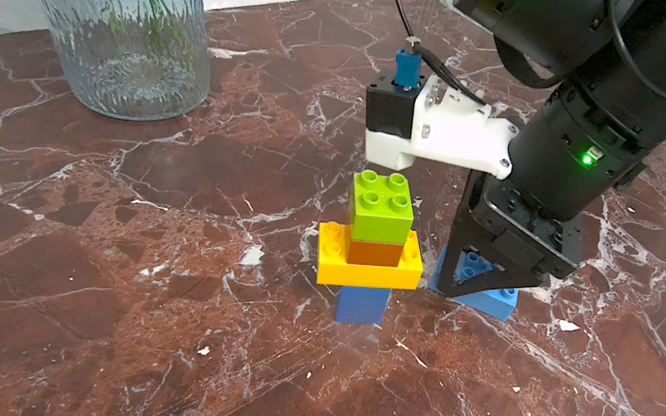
Input: Is the spot at (649, 133) nearer than 40cm to the camera or not? Answer yes or no.
Output: Yes.
Input: Which is closer to the camera if you compare the spot at (81, 214) and the spot at (528, 371)?
Output: The spot at (528, 371).
Input: Out of the spot at (103, 131) and the spot at (344, 407), which one is the farther away?
Output: The spot at (103, 131).
Input: Camera-to-spot at (301, 369) range (cm)? Round it.
Output: 26cm.
Input: Estimate the distance between the camera and the spot at (160, 412). [cm] Round it.
Output: 23cm.
